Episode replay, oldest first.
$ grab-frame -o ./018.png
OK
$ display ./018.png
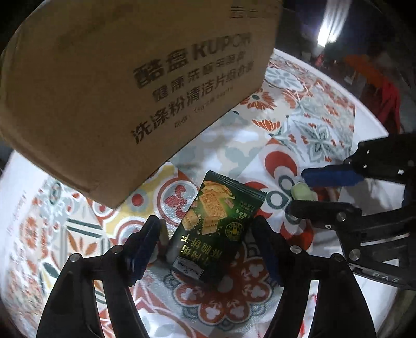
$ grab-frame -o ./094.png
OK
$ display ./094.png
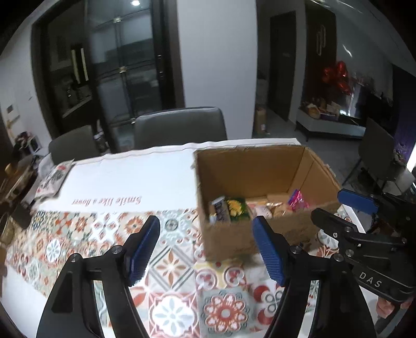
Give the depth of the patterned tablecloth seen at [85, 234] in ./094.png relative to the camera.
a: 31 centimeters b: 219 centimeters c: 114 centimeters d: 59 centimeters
a
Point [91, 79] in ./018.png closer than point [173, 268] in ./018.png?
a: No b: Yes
b
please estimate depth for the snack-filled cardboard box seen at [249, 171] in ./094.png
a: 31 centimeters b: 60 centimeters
a
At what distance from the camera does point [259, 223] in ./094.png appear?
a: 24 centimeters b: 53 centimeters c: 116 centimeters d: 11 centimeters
d
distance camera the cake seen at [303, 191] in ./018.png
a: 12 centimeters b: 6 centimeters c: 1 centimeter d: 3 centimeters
a
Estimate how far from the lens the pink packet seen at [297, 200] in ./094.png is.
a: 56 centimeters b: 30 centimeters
b
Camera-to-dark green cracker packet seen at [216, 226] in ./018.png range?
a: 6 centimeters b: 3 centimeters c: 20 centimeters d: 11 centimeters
d
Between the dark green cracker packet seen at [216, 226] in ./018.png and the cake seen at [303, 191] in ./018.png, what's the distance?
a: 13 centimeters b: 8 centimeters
b
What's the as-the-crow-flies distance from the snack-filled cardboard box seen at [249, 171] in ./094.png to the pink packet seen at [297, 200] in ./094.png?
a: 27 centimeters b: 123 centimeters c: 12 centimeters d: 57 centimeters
c
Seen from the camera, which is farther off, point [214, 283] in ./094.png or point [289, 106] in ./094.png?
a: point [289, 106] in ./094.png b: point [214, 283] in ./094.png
a
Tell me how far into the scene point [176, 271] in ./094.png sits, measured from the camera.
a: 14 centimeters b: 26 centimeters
b
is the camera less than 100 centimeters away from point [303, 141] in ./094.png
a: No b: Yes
a
